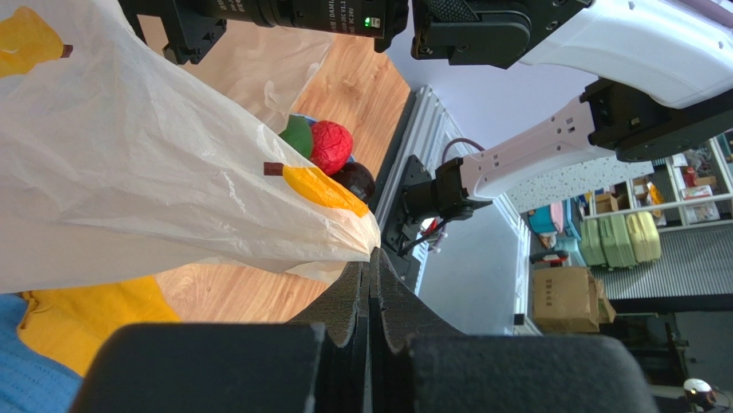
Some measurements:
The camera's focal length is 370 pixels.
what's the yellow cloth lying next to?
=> a blue cloth
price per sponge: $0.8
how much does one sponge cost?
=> one sponge costs $0.8.
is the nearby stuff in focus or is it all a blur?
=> mostly sharp and in focus
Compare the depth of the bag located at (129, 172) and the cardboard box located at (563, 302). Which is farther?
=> the cardboard box
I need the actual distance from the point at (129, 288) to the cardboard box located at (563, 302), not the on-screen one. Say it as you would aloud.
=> three hundred twenty-five centimetres
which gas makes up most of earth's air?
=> nitrogen
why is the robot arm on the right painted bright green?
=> it isn't green, the arm is white and black.
